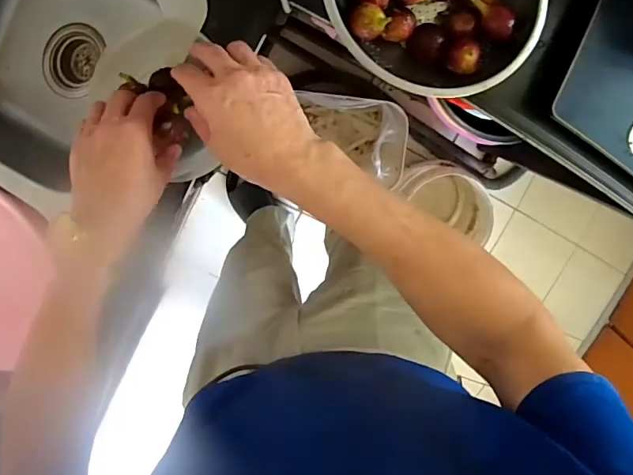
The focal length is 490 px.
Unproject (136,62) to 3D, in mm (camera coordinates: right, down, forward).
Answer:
(-193, -180, 468)

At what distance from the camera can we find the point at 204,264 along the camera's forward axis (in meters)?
1.302

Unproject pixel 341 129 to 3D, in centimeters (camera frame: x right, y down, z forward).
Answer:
(6.6, -28.3, 125.5)

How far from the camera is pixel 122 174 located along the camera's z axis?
1.227 ft

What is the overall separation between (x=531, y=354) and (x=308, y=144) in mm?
236

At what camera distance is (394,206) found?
380mm

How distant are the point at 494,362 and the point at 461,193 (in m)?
1.120

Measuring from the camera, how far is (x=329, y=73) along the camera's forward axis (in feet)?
3.889

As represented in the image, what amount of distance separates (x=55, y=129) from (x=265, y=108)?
42.9 centimetres

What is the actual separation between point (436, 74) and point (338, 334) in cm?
32.9

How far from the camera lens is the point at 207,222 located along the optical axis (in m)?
1.352

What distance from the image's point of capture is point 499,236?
147.8 centimetres

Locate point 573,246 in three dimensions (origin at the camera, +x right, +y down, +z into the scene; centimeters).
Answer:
(90.0, 5.9, 154.6)

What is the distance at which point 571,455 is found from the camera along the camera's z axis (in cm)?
23.3

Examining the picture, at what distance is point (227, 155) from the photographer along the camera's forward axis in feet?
1.226

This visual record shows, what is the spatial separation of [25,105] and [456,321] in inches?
26.12

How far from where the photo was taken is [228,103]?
0.364 meters
